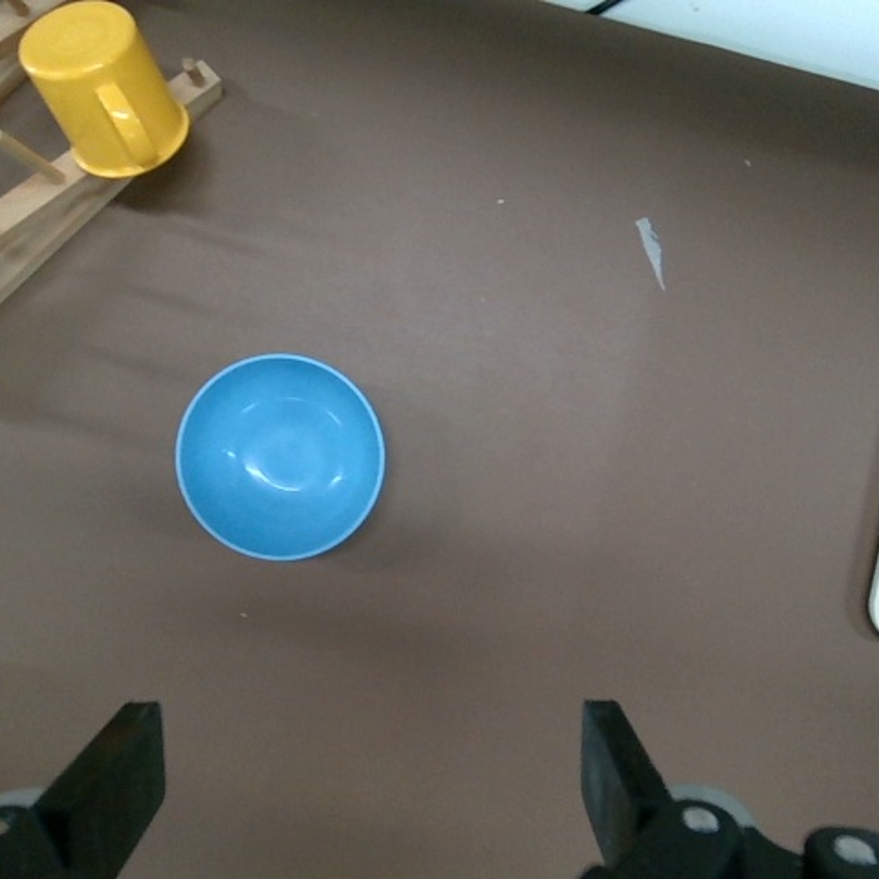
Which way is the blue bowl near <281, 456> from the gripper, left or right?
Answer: My answer: left.
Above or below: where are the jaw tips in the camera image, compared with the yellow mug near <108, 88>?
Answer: In the camera image, the jaw tips are below the yellow mug near <108, 88>.
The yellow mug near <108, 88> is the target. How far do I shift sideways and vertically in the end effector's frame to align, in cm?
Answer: The gripper should go 16.0 centimetres to the left and 23.8 centimetres up.
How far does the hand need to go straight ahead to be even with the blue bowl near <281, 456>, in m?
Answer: About 0.336 metres along the axis.
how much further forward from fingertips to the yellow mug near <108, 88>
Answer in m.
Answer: Roughly 0.242 metres ahead of the tips.
